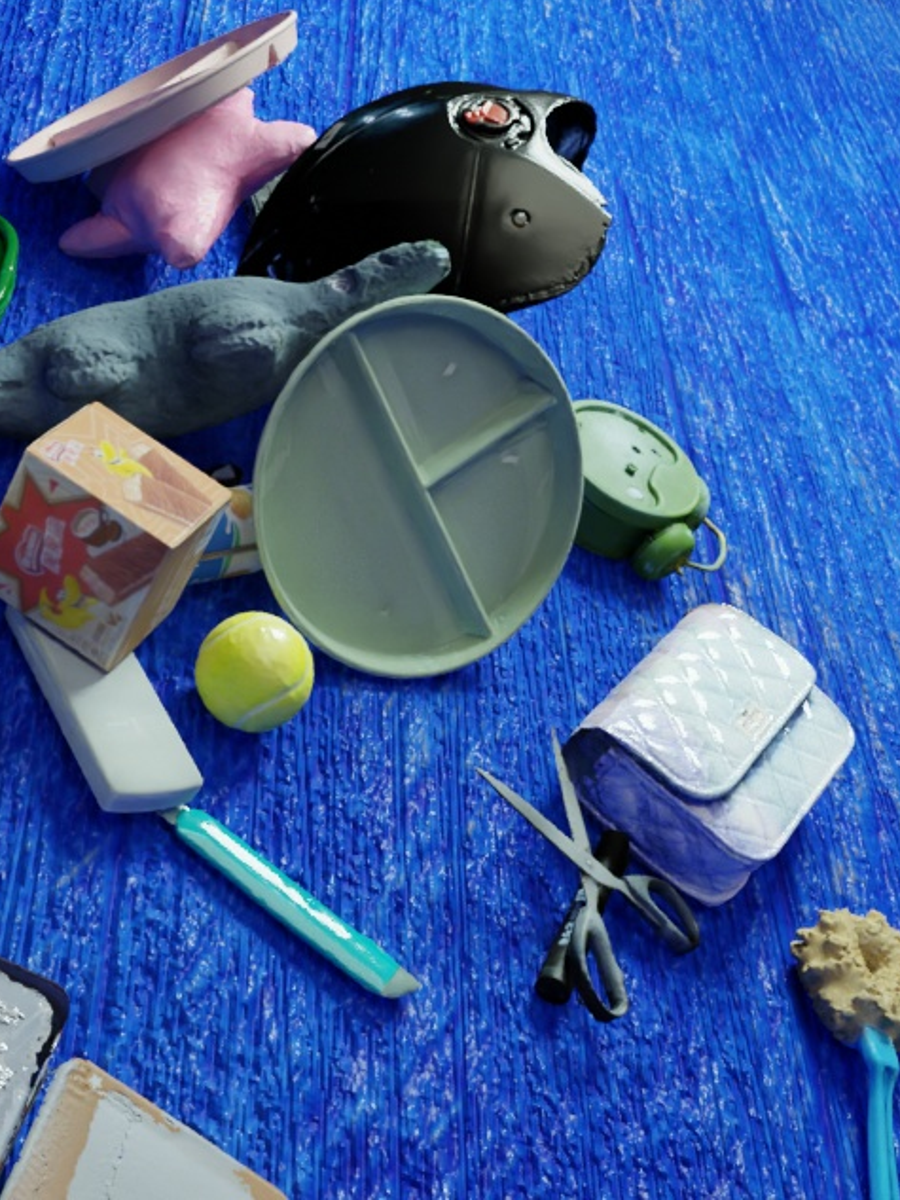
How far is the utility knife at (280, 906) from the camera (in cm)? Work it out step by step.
Edge pixels: (169, 810), (406, 993)
Actual span parallel to the image plane: about 15.4 cm
Apparent span = sqrt((406 - 169)^2 + (993 - 810)^2) = 299 px
Focal length: about 1740 px
Distance = focal length * actual span / apparent span = 1740 * 15.4 / 299 = 89.6 cm
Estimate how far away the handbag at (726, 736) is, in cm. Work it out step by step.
Edge pixels: (810, 663), (632, 846)
Actual span parallel to the image plane: about 15.7 cm
Apparent span = sqrt((810 - 632)^2 + (846 - 663)^2) = 255 px
Distance = focal length * actual span / apparent span = 1740 * 15.7 / 255 = 107.1 cm
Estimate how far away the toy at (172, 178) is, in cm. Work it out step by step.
Edge pixels: (249, 88), (87, 259)
Actual span parallel to the image plane: about 16.7 cm
Apparent span = sqrt((249 - 87)^2 + (259 - 88)^2) = 236 px
Distance = focal length * actual span / apparent span = 1740 * 16.7 / 236 = 123.1 cm
